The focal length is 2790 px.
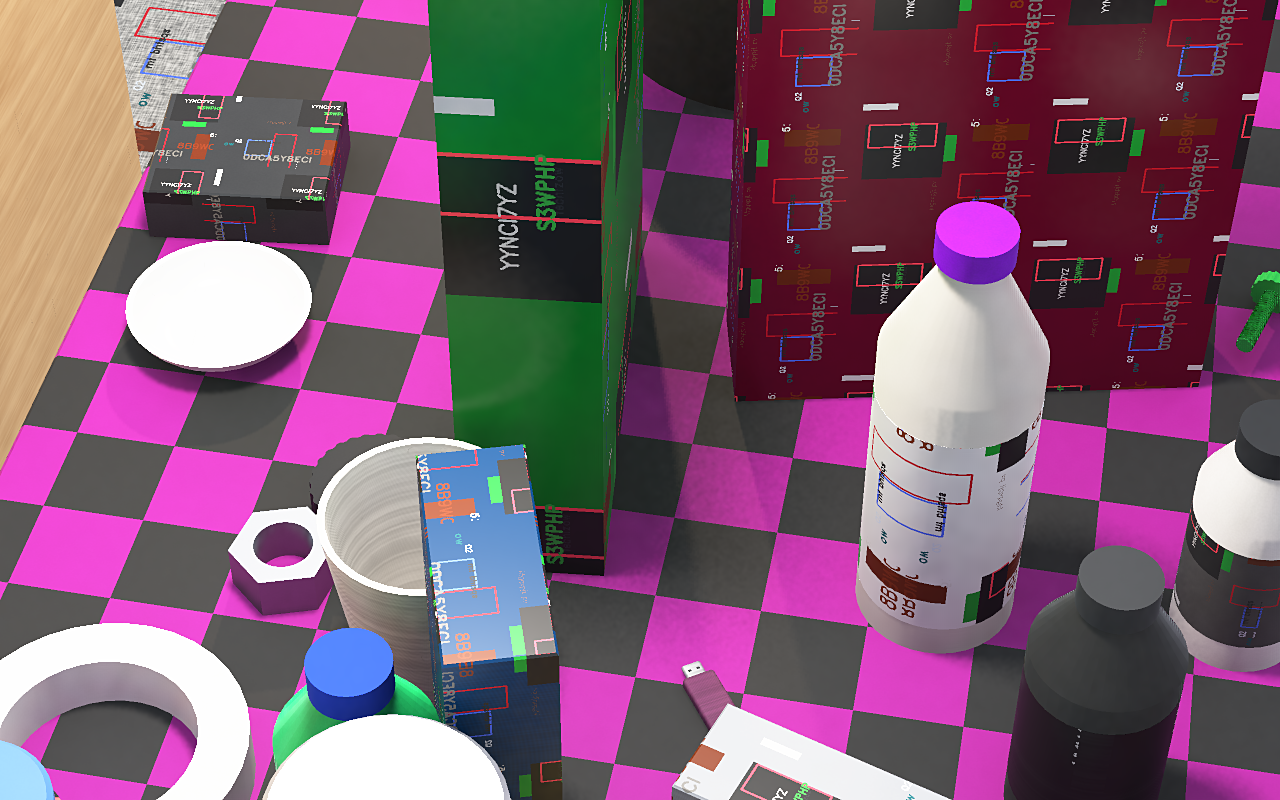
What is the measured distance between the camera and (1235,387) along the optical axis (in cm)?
122.2

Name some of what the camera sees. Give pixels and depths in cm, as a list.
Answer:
- bolt [1262,309]: 123.7 cm
- bottle [952,442]: 102.9 cm

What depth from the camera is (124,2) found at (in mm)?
2436

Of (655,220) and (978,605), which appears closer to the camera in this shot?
(978,605)

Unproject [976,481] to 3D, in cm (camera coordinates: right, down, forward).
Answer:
(12.6, 3.0, 104.4)

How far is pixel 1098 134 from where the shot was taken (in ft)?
3.658

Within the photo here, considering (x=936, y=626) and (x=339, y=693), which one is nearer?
(x=339, y=693)

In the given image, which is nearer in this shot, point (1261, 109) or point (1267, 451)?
point (1267, 451)

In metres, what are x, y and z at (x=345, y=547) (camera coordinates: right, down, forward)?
(-0.114, 0.057, 1.077)

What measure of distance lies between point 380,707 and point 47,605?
0.797 ft

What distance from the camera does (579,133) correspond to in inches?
38.43

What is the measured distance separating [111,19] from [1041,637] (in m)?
1.113

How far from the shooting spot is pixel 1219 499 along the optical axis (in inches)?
41.75

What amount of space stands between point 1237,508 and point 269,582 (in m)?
0.379

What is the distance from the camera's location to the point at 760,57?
107.9 centimetres

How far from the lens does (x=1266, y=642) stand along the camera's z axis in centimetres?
109.8

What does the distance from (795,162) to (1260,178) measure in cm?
30.7

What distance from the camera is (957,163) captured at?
1122 millimetres
